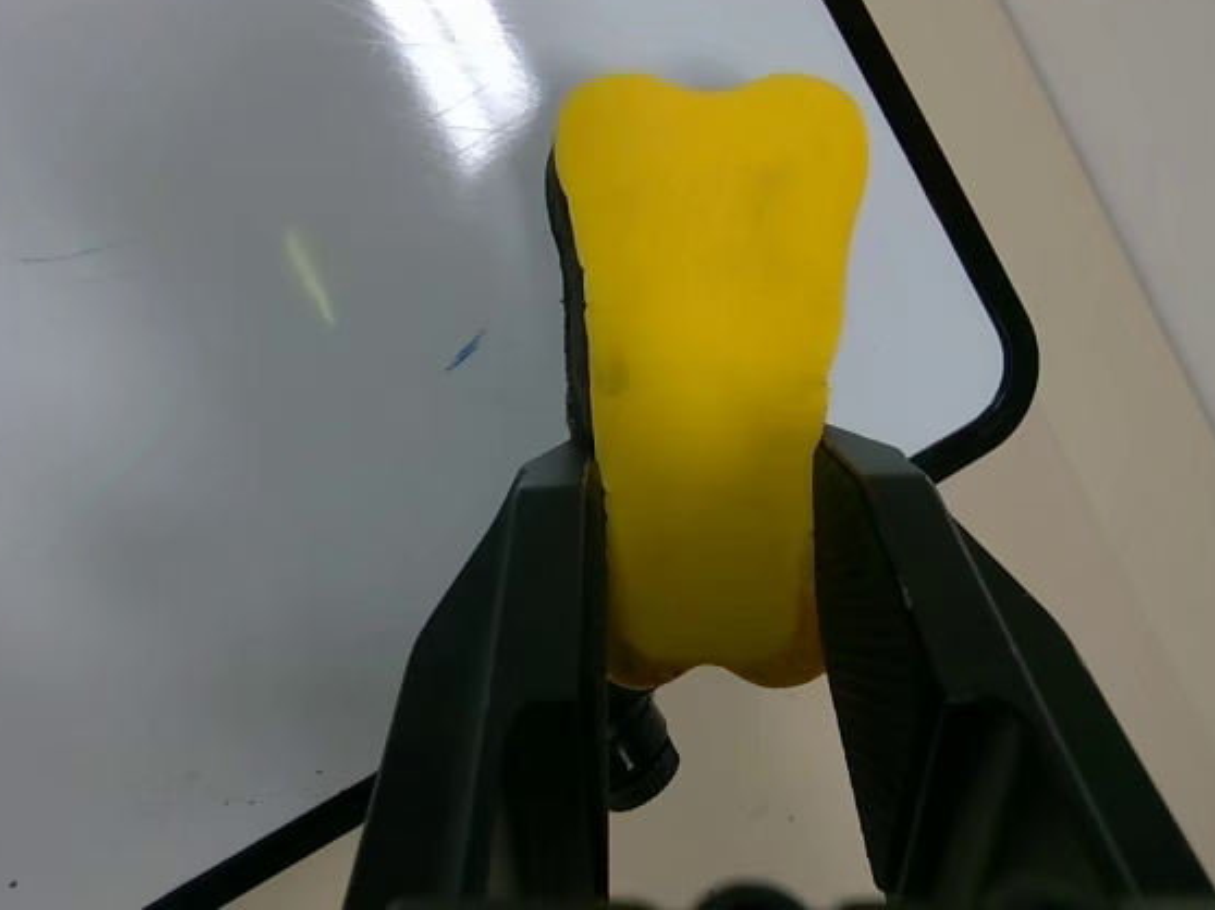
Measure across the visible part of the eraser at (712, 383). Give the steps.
True span ~ 6.4 cm
Endpoints: (712, 90), (712, 665)
Span in pixels = 665 - 90 = 575 px
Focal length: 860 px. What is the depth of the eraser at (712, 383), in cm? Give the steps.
Depth = focal length * true span / span in pixels = 860 * 6.4 / 575 = 9.6 cm
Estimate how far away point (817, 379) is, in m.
0.095
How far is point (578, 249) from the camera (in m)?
0.094
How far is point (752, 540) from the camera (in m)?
0.091
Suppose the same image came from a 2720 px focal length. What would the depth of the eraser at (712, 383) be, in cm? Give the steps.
Depth = focal length * true span / span in pixels = 2720 * 6.4 / 575 = 30.3 cm
